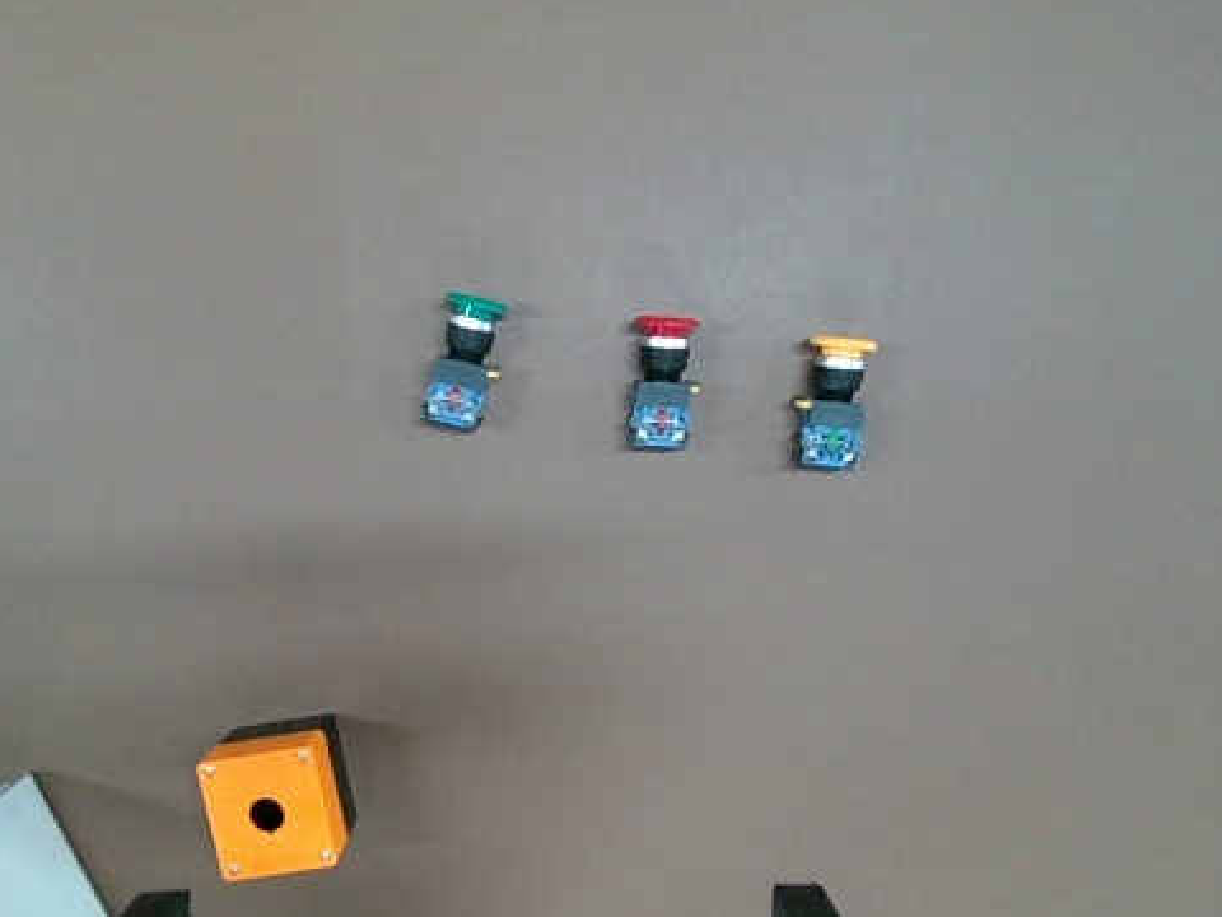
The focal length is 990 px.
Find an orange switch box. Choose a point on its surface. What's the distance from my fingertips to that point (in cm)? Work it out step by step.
Where the fingertips would meet: pixel (483, 905), depth ≈ 16.4 cm
Orange switch box: pixel (278, 803), depth ≈ 60.1 cm
Ahead = object depth - fingertip depth = 60.1 - 16.4 = 43.7 cm
Right of the fingertips ≈ -15.4 cm
Down from the fingertips ≈ 9.7 cm
Total distance = √(ahead² + right² + down²) = √(43.7² + (-15.4)² + 9.7²) = 47.3 cm
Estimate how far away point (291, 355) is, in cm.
61.1
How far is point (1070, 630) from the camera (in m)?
0.629
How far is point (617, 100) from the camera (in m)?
0.581
